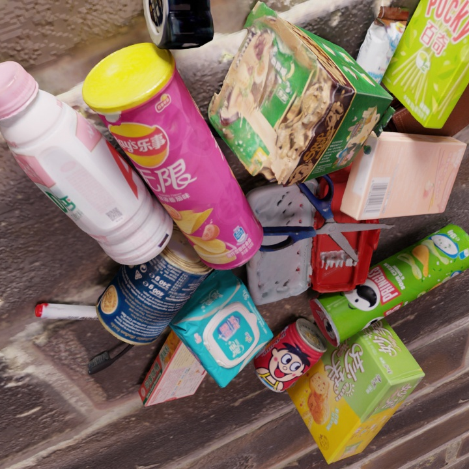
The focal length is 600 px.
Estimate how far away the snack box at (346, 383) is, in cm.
88.5
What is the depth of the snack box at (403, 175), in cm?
62.8
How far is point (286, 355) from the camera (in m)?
0.82
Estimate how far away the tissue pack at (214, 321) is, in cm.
70.4
